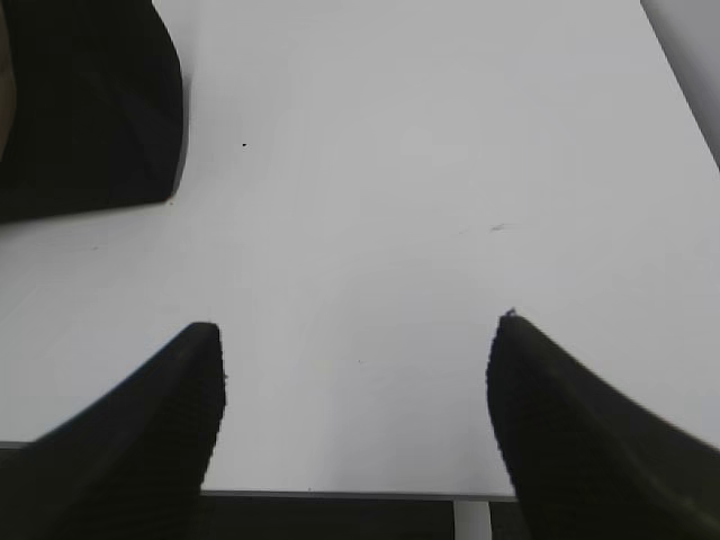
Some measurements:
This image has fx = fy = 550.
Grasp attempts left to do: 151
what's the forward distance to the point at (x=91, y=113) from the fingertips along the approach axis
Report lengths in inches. roughly 10.7 inches
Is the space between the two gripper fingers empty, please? Yes, there is nothing held between the fingers.
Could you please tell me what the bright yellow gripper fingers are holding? The gripper fingers are black rather than yellow, and nothing is between them.
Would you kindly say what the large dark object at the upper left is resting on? It is resting on the white tabletop.
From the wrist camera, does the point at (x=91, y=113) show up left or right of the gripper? left
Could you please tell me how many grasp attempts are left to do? 151 grasp attempts
